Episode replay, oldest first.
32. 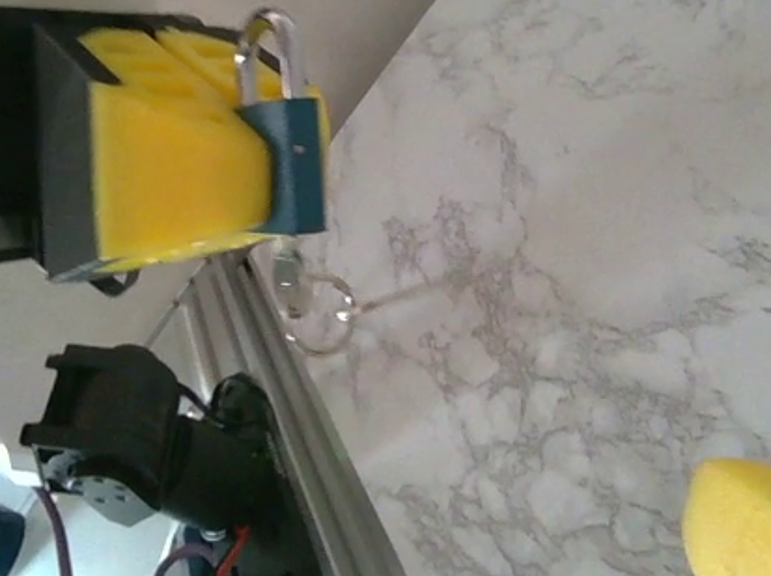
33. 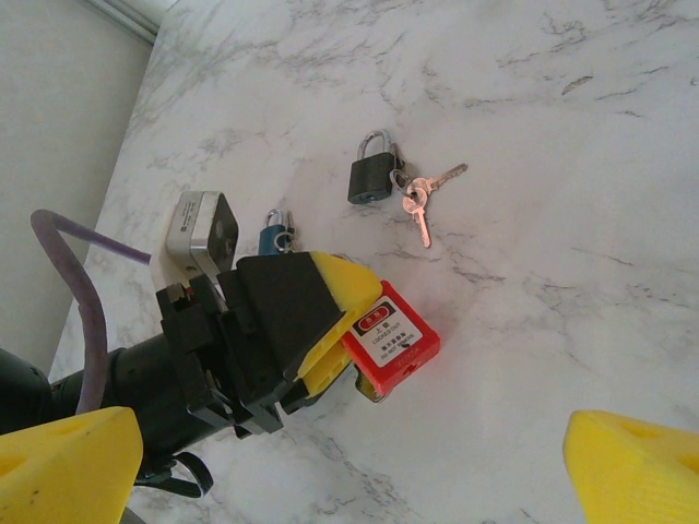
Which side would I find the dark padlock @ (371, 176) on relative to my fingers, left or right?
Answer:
Right.
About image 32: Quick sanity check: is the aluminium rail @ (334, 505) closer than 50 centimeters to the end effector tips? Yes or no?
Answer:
Yes.
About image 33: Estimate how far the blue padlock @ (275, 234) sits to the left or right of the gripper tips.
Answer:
Left by 6.0 centimeters.
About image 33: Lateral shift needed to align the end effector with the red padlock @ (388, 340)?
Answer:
Right by 1.7 centimeters.
